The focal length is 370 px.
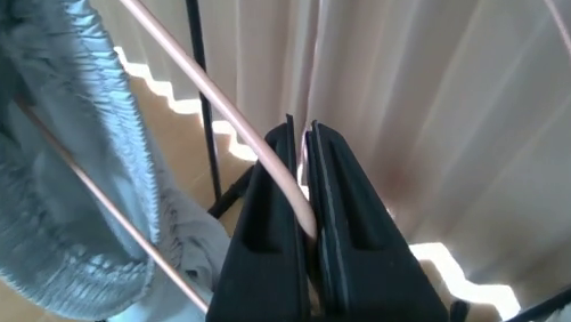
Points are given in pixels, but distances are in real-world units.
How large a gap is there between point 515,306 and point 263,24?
3.351 ft

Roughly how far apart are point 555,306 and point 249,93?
85.4 cm

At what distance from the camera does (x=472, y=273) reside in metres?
1.07

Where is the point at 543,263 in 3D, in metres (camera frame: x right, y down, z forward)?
(0.612, 0.242, 0.892)

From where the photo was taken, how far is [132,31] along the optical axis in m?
1.24

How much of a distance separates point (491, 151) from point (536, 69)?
208mm

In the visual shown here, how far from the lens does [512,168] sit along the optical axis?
0.77 m

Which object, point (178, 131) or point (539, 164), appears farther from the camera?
point (178, 131)

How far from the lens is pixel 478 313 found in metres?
1.07

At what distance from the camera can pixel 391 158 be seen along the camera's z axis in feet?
3.16

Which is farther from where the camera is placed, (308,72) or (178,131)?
(178,131)

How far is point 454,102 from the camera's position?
28.99 inches

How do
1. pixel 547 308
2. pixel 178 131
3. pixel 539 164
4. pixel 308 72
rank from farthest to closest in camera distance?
pixel 178 131, pixel 308 72, pixel 539 164, pixel 547 308

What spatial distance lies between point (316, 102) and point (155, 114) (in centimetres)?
80.9

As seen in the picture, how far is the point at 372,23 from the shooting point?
72.4 cm

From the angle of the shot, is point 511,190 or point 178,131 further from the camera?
point 178,131

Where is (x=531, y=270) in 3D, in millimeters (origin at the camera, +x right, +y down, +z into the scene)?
(607, 268, 927)

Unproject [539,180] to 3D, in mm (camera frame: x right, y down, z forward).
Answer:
(509, 40, 749)

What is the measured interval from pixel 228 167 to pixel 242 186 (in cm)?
10.8

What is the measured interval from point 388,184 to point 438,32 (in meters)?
0.47

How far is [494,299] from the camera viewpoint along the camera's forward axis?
3.558 ft

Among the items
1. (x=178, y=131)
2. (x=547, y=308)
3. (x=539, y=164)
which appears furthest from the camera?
(x=178, y=131)

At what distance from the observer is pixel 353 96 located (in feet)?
2.91
